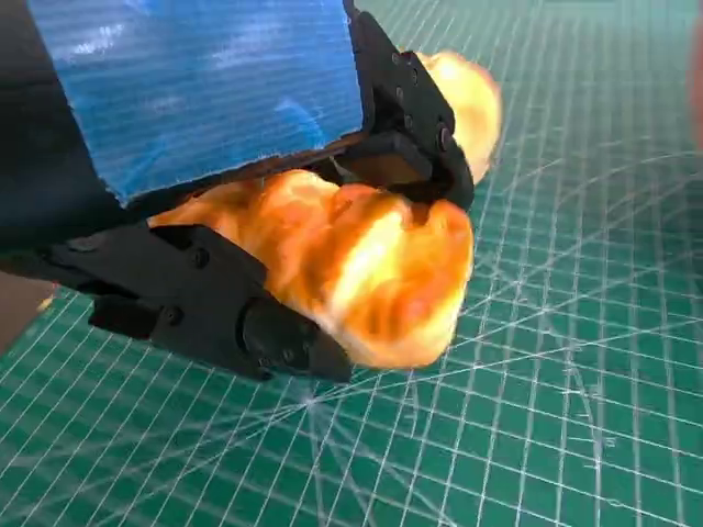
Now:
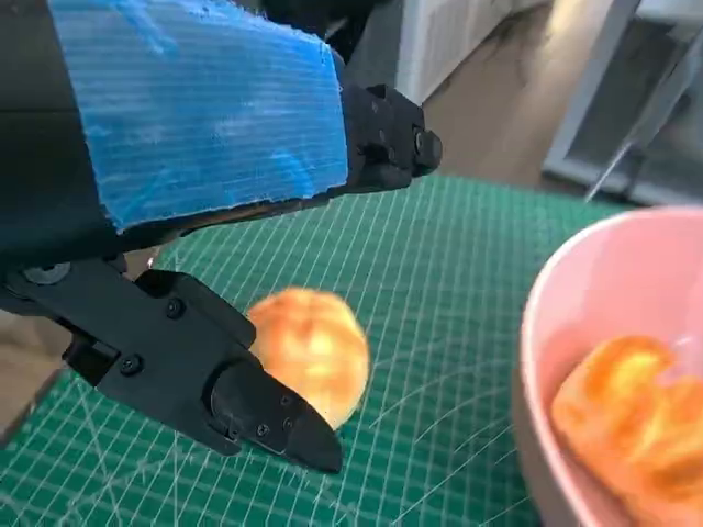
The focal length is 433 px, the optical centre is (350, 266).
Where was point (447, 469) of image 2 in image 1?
[600, 220]
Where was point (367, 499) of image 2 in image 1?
[505, 248]
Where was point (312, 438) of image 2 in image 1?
on the gripper
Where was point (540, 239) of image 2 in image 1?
[685, 23]
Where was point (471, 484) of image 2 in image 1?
[634, 231]
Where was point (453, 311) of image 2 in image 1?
[581, 92]
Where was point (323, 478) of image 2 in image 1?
hidden
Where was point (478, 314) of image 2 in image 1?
[613, 92]
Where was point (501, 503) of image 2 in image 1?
[677, 245]
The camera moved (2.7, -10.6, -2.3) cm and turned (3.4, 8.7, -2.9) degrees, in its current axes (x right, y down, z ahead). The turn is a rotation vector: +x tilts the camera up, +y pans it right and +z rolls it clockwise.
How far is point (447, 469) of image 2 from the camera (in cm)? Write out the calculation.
In image 1: (600, 220)
Lens distortion: small
Without the rotation = (600, 220) rotated by (-3.4, -8.7, 2.9) degrees = (519, 258)
Parallax in y = 258 - 469 = -211 px
Pixels from centre = 258 - 266 = -8 px
Depth = (focal length · move down - pixels from centre · move ahead) / parallax = (433 · (-10.6) - (-8) · (-2.3)) / (-211) = (-4589.8 - 18.4) / (-211) = -4608.2 / (-211) = 21.8 cm
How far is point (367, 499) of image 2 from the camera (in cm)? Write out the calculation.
In image 1: (505, 248)
Lens distortion: small
Without the rotation = (505, 248) rotated by (-3.4, -8.7, 2.9) degrees = (434, 280)
Parallax in y = 280 - 499 = -219 px
Pixels from centre = 280 - 266 = 14 px
Depth = (focal length · move down - pixels from centre · move ahead) / parallax = (433 · (-10.6) - 14 · (-2.3)) / (-219) = (-4589.8 - (-32.2)) / (-219) = -4557.6 / (-219) = 20.8 cm
